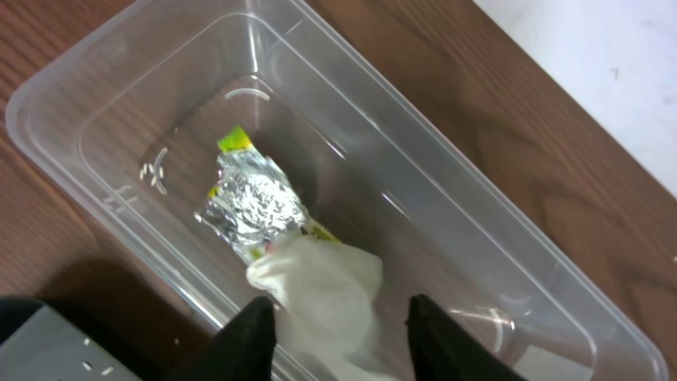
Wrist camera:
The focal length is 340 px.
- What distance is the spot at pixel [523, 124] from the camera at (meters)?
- 0.306 m
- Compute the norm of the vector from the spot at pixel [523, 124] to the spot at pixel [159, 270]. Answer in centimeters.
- 30.4 cm
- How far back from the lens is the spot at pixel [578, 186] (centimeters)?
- 30.8 cm
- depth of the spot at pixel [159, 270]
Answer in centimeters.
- 14.3 cm
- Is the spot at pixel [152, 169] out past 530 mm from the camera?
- no
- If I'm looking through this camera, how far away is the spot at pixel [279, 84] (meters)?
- 0.237 m
